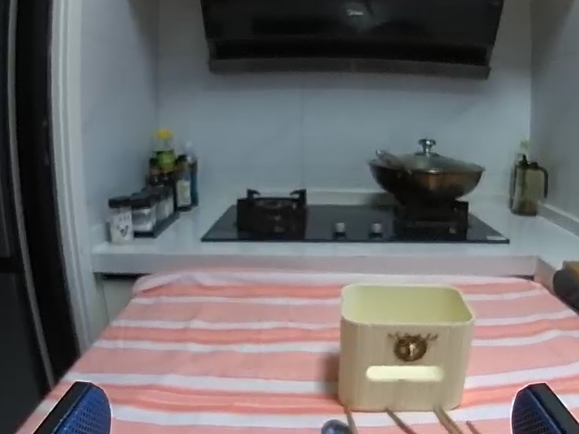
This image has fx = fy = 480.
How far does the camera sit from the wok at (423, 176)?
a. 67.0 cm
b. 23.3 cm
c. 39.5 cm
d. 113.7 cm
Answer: d
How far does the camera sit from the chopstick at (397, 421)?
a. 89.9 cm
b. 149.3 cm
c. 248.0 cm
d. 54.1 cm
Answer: d
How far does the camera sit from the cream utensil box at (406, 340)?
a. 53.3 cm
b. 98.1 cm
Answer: a
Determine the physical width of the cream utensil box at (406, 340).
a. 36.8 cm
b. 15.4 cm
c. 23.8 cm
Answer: b
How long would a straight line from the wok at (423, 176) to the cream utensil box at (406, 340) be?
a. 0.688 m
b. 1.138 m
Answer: a
